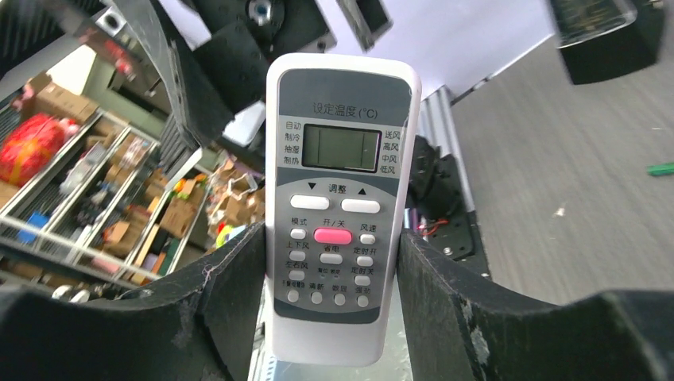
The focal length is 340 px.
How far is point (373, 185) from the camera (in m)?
0.13
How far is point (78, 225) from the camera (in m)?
3.07
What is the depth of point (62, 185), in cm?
306.4
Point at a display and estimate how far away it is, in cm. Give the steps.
Pixel: (338, 147)
Edges: (302, 145), (378, 151)
Span in the image = √((378 − 302)² + (151 − 145)²) = 76 px
Physical span ≈ 2.7 cm
Distance = focal length × physical span / span in the image = 340 × 2.7 / 76 = 12.1 cm
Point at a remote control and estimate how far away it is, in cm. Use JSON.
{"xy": [342, 98], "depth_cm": 11.7}
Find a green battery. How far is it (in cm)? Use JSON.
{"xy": [653, 168], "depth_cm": 34.3}
